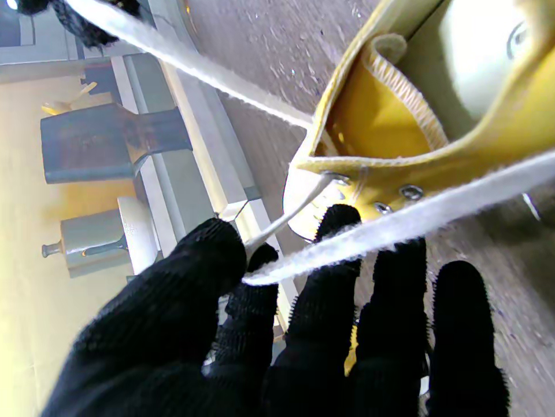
Under 5 cm from the camera, the spot at pixel (527,360)? Yes or no?
no
What's the distance to the spot at pixel (119,339) from the camera position (centimeters)? Number only.
5.9
what is distance of the spot at pixel (159,310) to the camera
Answer in centimeters. Number only.
6.4
In this picture, how far from the camera is the spot at pixel (133,124) (centimeters)? Number only.
62.8
Is the spot at pixel (125,182) less than 30 cm from the camera? Yes or no?
no
